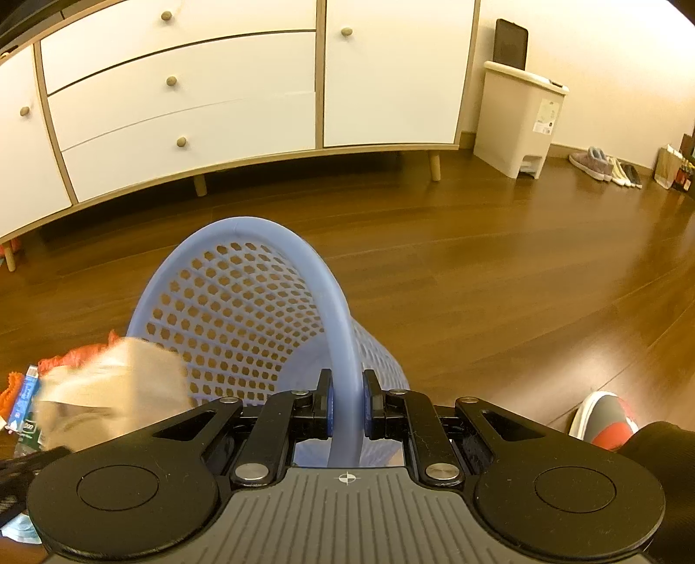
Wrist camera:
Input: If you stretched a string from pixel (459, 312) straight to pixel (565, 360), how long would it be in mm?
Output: Measured in 3D, the distance from pixel (459, 312) to pixel (565, 360) is 220 millimeters.
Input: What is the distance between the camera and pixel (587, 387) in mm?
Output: The z-distance from the camera to pixel (587, 387) is 423 millimeters.
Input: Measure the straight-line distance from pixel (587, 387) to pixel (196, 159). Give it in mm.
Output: From pixel (587, 387) to pixel (196, 159) it is 877 millimeters.
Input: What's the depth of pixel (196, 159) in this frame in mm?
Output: The depth at pixel (196, 159) is 597 millimeters.
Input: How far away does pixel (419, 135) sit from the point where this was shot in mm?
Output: From the lens, pixel (419, 135) is about 728 millimeters away.
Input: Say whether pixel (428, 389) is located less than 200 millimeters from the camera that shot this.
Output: No
